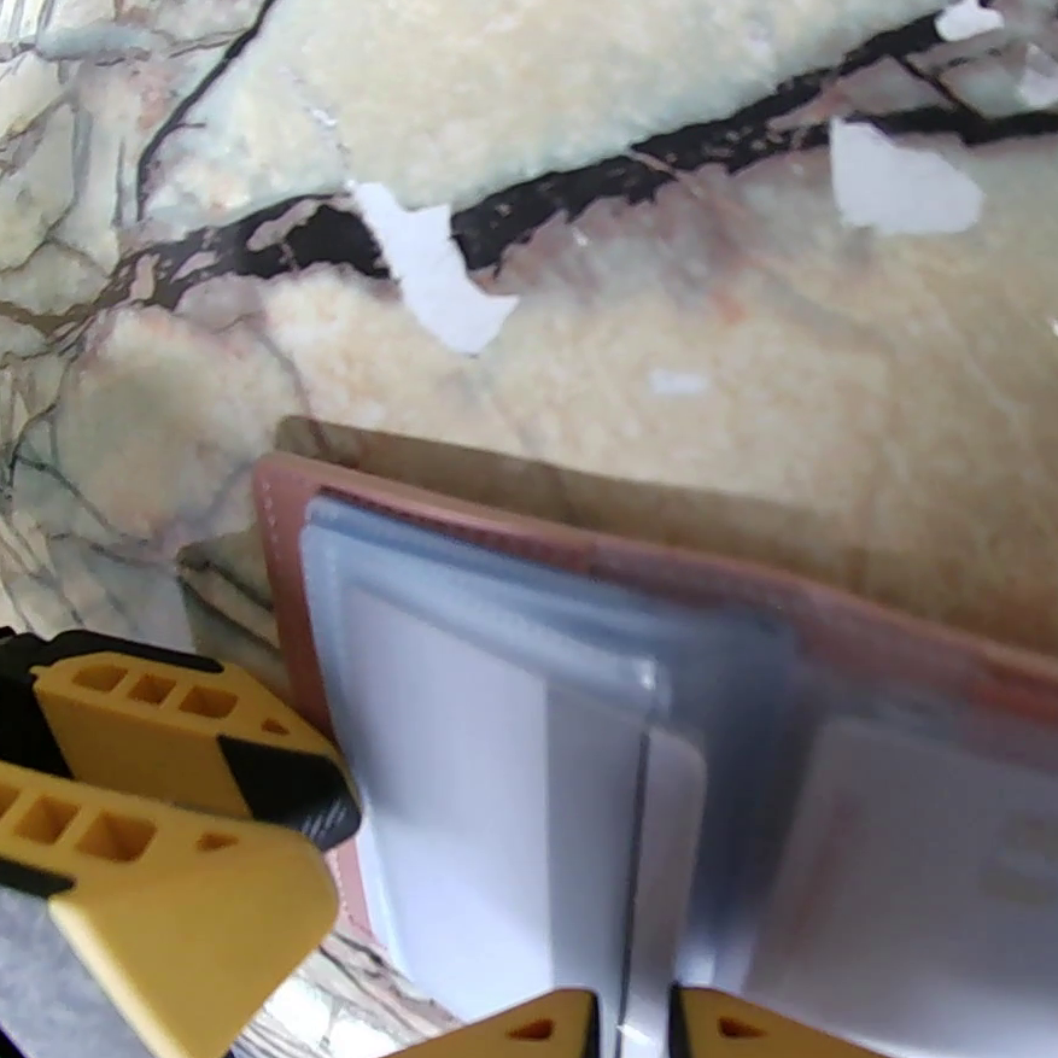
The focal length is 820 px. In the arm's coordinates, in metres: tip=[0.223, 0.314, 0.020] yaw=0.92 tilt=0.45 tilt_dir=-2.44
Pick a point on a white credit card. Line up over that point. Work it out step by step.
White credit card: at (1003, 910)
Spot straight below the gripper: (688, 908)
Gap right in the image ~ 0.039 m
Gap up in the image ~ 0.010 m
Image right, in the arm's axes = (cos(yaw), sin(yaw)) = (cos(0.92), sin(0.92)) = (0.606, 0.796)
Image up, in the arm's axes = (-sin(yaw), cos(yaw)) = (-0.796, 0.606)
Move = gap right * image right + gap up * image up = 0.039 * (0.606, 0.796) + 0.010 * (-0.796, 0.606) = (0.016, 0.037) m
Target = tip + move = (0.223, 0.314) + (0.016, 0.037) = (0.239, 0.351) m
Length of the move = sqrt(0.016**2 + 0.037**2) = 0.040 m
Lined up before moving (within 0.02 m)? 0.040 >= 0.02, so no
